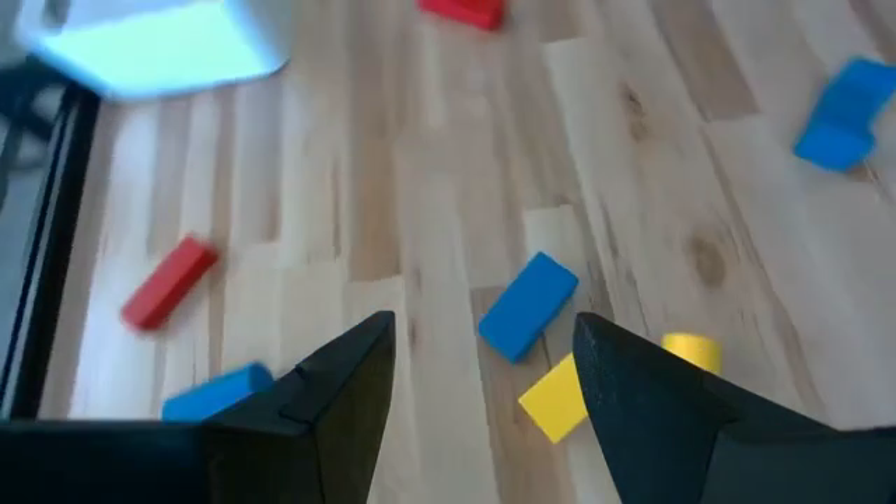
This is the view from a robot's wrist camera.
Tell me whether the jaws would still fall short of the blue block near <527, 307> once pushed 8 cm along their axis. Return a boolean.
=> True
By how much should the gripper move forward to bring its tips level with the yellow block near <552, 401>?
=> 10.5 cm
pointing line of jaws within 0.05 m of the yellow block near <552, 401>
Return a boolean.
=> False
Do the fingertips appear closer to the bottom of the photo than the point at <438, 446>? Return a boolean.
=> False
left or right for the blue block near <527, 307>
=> Right
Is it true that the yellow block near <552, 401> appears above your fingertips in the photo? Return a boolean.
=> False
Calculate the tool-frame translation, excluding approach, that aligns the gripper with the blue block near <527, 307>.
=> Right by 3.3 cm / down by 6.1 cm
